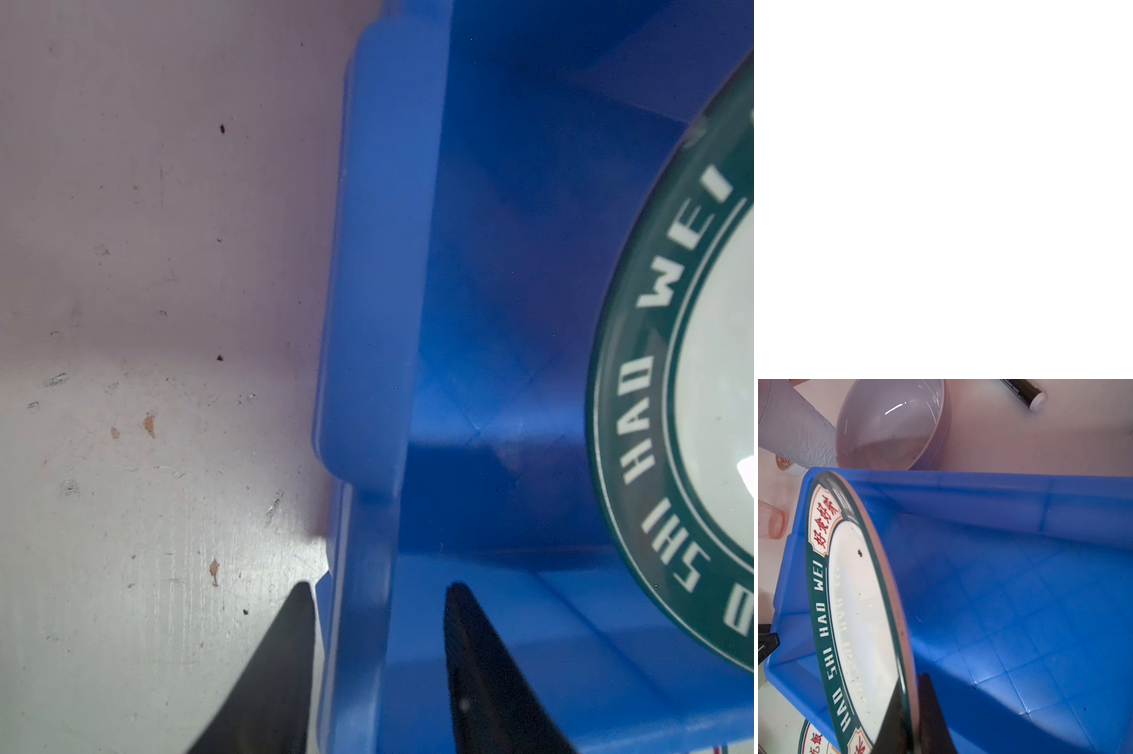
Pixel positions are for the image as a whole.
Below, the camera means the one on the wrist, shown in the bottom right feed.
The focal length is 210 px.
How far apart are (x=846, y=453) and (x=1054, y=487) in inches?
10.17

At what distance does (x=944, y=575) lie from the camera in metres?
0.25

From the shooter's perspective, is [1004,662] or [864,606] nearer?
[864,606]

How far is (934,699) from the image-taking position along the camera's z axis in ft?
0.25

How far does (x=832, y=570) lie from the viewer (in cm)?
16.6

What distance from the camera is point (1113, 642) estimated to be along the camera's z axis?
19.9cm

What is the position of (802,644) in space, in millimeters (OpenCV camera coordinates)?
(-185, 95, 247)

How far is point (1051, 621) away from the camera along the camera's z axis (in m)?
0.21

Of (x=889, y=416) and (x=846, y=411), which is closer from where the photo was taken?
(x=846, y=411)

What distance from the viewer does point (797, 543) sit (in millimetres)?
225

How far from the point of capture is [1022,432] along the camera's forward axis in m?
0.24

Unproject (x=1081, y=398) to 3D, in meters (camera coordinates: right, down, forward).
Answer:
(0.129, -0.153, 0.226)

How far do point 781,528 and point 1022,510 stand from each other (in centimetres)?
44.4

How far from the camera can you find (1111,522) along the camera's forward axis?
0.524ft

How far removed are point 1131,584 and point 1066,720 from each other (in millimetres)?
122

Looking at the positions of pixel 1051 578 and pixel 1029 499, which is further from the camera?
pixel 1051 578

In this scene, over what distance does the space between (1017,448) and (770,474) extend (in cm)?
52.1
